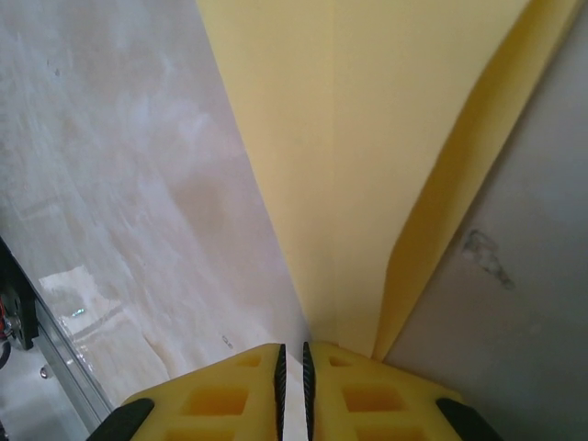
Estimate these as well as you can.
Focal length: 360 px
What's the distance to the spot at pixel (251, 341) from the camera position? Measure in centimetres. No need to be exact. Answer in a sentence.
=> The spot at pixel (251, 341) lies at roughly 11 cm from the camera.
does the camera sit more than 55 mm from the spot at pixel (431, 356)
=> yes
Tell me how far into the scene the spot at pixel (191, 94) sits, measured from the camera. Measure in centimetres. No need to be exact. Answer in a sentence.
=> The distance from the camera to the spot at pixel (191, 94) is 10 cm.
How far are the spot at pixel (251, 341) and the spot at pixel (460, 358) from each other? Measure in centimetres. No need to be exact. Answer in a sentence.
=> The distance from the spot at pixel (251, 341) to the spot at pixel (460, 358) is 6 cm.
